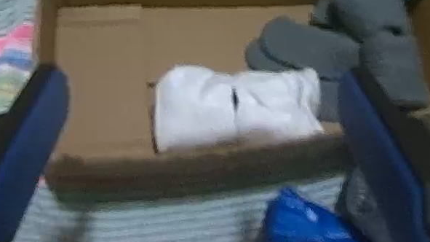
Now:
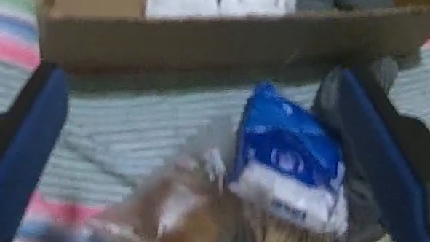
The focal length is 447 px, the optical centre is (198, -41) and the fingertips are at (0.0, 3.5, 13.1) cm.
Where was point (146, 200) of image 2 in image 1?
out of view
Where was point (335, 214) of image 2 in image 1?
out of view
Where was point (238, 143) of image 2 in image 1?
out of view
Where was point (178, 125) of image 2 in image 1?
[196, 236]
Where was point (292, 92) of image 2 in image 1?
[316, 188]
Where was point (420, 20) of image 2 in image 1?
out of view
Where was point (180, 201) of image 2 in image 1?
out of view
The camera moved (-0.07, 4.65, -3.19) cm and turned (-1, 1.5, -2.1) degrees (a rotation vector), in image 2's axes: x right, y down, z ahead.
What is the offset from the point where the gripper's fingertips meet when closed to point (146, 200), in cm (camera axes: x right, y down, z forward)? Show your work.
Same point in image 1: out of view, so can't triangulate
Depth by eye ≈ 18.3 cm
Right of the camera ≈ -2.4 cm
Down from the camera ≈ 11.1 cm
Offset = (right, down, depth) - fingertips = (-2.4, 11.1, 18.3) - (0.0, 3.5, 13.1) = (-2.4, 7.6, 5.2) cm
Would closing now pinch that exact spot? no
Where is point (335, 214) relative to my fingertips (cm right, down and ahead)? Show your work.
Same point in image 1: out of view, so can't triangulate
Depth by eye ≈ 18.9 cm
Right of the camera ≈ 6.9 cm
Down from the camera ≈ 12.7 cm
Offset = (right, down, depth) - fingertips = (6.9, 12.7, 18.9) - (0.0, 3.5, 13.1) = (6.9, 9.2, 5.8) cm
Would closing now pinch that exact spot? no
